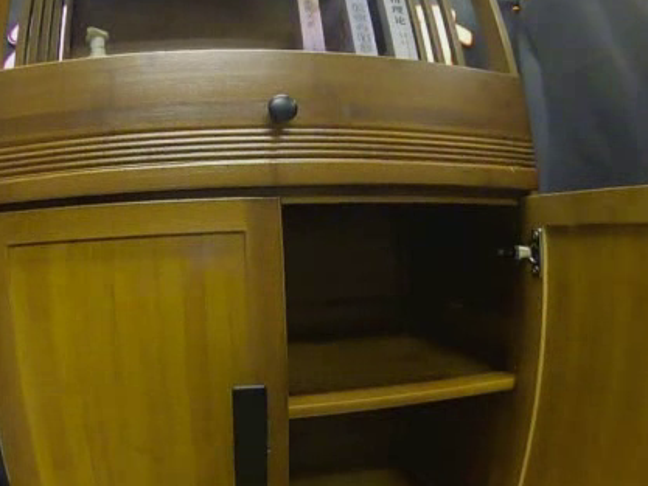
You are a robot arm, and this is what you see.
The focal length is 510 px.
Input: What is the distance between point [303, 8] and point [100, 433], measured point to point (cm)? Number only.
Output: 69.5
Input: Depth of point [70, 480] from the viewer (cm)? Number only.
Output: 35.7
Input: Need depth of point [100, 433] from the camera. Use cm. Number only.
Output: 36.7
